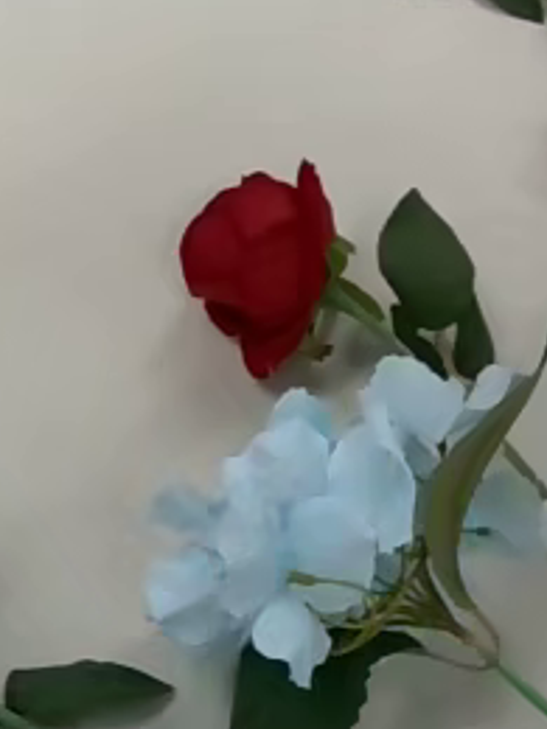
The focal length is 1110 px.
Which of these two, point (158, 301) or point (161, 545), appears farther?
point (158, 301)

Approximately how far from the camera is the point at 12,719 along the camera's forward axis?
0.372 meters

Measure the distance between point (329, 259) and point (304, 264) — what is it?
0.014 meters

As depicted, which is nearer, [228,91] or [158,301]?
[158,301]

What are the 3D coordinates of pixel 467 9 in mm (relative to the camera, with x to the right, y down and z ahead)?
(127, -234, 709)

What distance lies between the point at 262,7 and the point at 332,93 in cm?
8.5

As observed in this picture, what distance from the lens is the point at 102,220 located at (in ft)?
1.771

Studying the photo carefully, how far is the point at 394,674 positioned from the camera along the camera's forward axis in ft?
1.415

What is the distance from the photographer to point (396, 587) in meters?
0.354

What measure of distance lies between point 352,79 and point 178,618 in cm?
37.9

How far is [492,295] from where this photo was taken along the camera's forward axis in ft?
1.834

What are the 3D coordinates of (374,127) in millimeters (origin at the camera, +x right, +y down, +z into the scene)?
(57, -136, 620)

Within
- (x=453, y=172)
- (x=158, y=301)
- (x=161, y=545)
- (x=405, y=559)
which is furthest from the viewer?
(x=453, y=172)

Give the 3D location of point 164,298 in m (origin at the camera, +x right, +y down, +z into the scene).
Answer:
(-0.052, -0.032, 0.517)

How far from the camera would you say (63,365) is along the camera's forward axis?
485 millimetres

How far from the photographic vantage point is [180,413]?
48.2 centimetres

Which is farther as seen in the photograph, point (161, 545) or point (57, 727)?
point (161, 545)

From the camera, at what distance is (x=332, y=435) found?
36.6cm

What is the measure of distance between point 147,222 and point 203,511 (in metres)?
0.207

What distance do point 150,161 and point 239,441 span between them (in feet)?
0.573

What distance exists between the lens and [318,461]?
13.63 inches

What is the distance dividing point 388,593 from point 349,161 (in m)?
0.307

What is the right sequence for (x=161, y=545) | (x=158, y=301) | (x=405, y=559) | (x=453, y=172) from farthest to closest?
(x=453, y=172), (x=158, y=301), (x=161, y=545), (x=405, y=559)
